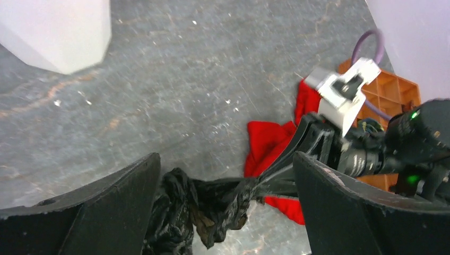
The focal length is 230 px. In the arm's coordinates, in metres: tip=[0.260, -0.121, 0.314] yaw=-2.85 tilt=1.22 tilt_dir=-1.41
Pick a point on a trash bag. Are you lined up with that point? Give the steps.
Trash bag: at (210, 198)
Spot straight below the gripper: (175, 187)
Error right in the image ≈ 0.033 m
Error up in the image ≈ -0.022 m
Image right, in the arm's axes = (cos(yaw), sin(yaw)) = (cos(-2.85), sin(-2.85)) = (-0.958, -0.287)
Image up, in the arm's axes = (-sin(yaw), cos(yaw)) = (0.287, -0.958)
Move = error right · image right + error up · image up = 0.033 · (-0.958, -0.287) + (-0.022) · (0.287, -0.958) = (-0.038, 0.012) m
New position = tip + move = (0.260, -0.121) + (-0.038, 0.012) = (0.222, -0.109) m
Distance to move = √((-0.038)² + 0.012²) = 0.040 m
Lined up (within 0.02 m)? 0.040 ≥ 0.02, so no
